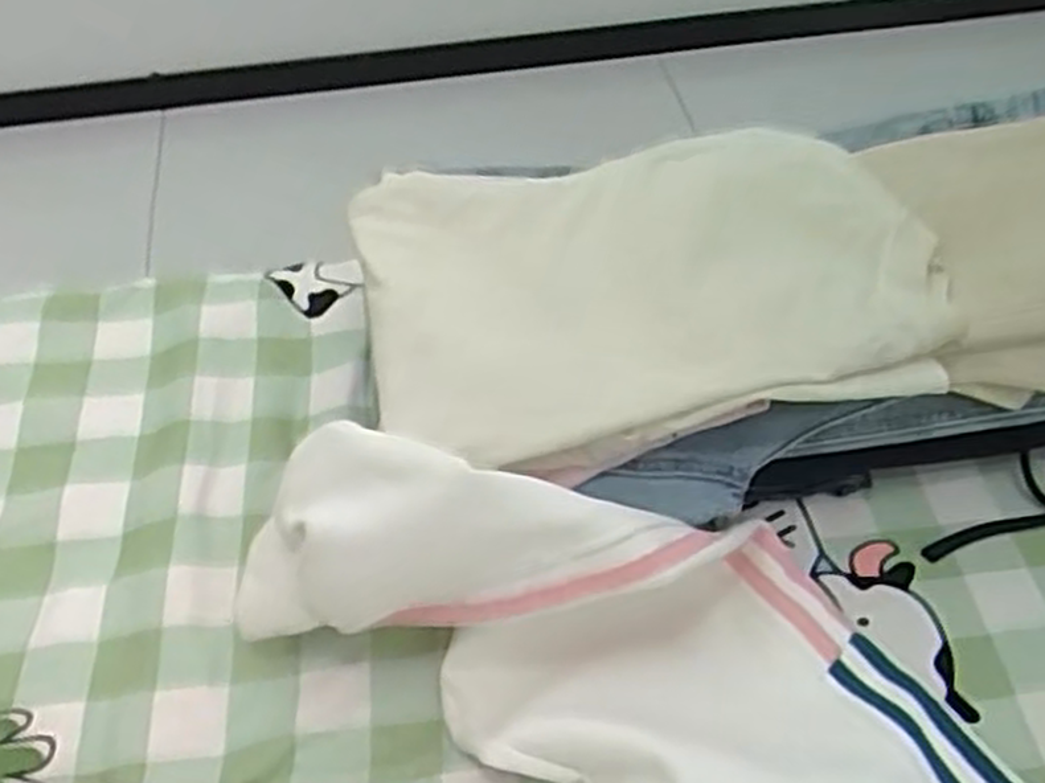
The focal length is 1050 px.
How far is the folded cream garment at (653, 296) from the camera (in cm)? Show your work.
Edges: (371, 330), (936, 247)
Physical size ~ 33.9 cm
Size in the image = sqrt((936 - 371)**2 + (330 - 247)**2) = 571 px
Depth = focal length * physical size / size in the image = 1050 * 33.9 / 571 = 62.3 cm
